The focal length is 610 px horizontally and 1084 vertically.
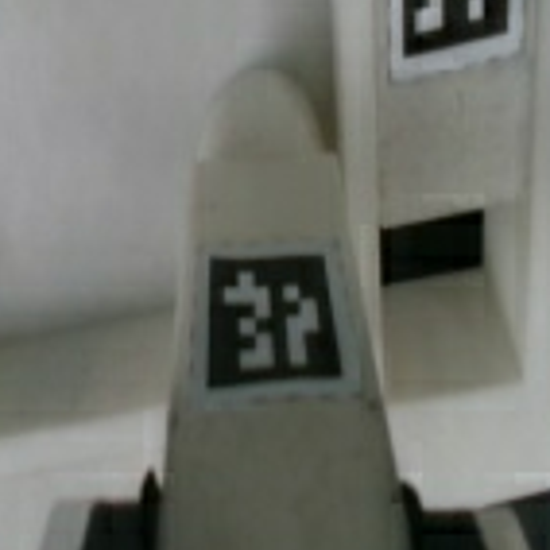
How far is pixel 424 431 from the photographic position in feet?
0.485

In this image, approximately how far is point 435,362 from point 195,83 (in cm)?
7.0

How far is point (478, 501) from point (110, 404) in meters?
0.091

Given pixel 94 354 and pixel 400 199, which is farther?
pixel 94 354

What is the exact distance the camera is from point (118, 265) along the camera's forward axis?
162 millimetres

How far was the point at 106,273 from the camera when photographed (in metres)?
0.162

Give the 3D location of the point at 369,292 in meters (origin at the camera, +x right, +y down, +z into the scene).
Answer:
(0.021, 0.002, 0.137)

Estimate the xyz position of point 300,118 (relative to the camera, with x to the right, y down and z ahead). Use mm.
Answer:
(6, -21, 141)

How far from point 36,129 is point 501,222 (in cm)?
11.6

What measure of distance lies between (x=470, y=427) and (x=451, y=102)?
0.047 m

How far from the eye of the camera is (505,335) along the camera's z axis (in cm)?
15.4

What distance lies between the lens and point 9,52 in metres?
0.145

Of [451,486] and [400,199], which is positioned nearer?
[400,199]

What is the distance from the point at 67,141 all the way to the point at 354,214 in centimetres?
7.3

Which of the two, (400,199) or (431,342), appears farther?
(431,342)

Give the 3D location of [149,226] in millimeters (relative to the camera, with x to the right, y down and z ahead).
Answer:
(-33, -7, 159)

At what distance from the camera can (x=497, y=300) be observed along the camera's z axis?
0.525ft

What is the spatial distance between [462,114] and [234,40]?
0.054 m

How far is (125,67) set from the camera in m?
0.147

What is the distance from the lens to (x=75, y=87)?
0.148m

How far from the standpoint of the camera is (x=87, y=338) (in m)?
0.163
